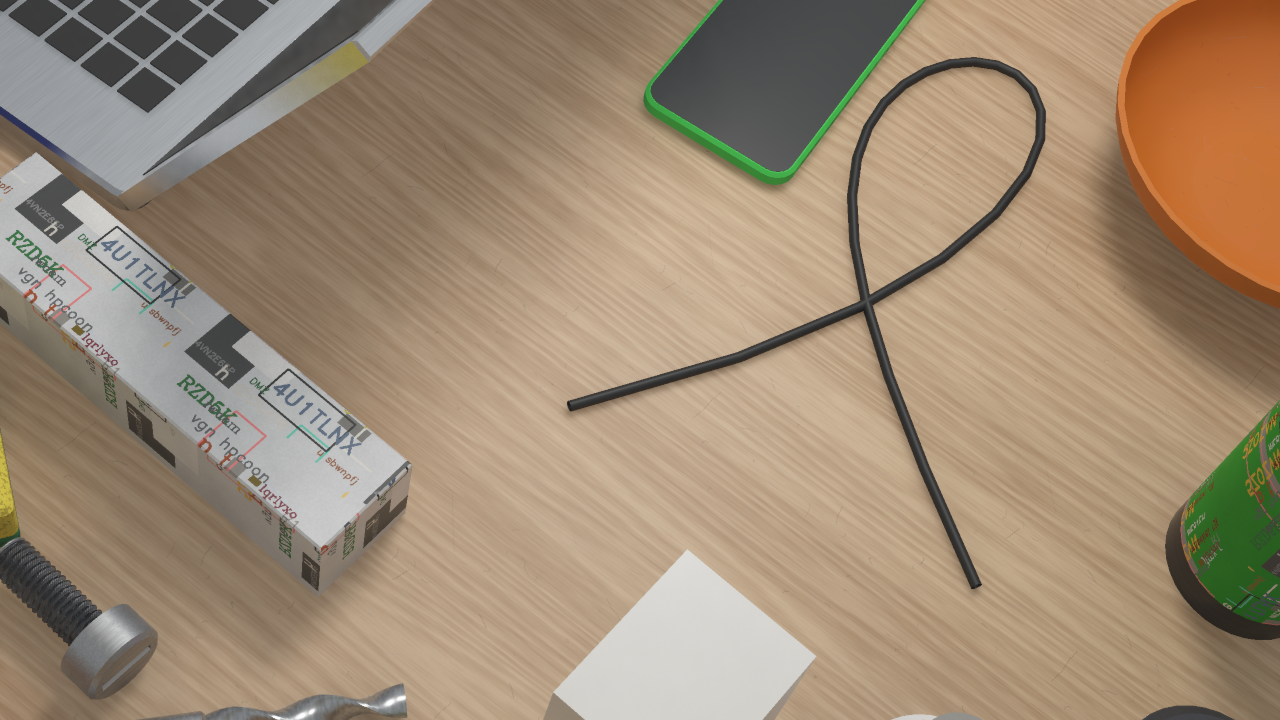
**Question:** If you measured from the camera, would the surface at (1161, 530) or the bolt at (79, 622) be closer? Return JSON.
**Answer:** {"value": "bolt at (79, 622)"}

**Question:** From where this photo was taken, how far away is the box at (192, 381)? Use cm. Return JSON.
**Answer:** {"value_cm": 66.9}

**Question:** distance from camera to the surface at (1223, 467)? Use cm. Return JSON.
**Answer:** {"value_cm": 71.2}

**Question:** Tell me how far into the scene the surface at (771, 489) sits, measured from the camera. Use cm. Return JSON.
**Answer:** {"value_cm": 73.3}

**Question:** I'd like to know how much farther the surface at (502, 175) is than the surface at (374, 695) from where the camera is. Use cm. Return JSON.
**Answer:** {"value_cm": 12.9}

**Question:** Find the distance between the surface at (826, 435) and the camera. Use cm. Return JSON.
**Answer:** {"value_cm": 75.0}

